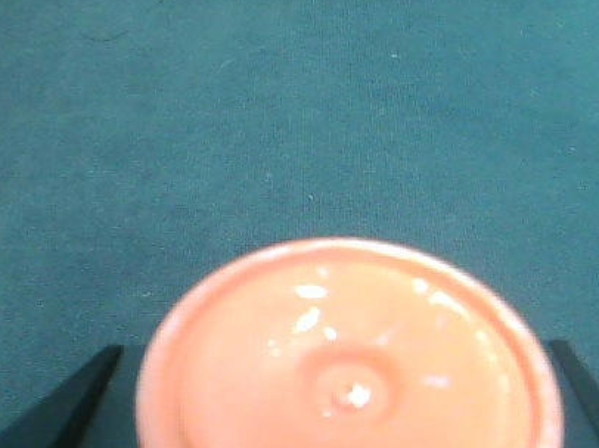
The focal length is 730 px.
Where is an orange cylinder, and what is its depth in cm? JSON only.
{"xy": [348, 407], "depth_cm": 8.3}
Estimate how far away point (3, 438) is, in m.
0.085
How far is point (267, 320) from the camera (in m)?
0.092
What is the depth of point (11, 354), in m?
0.434
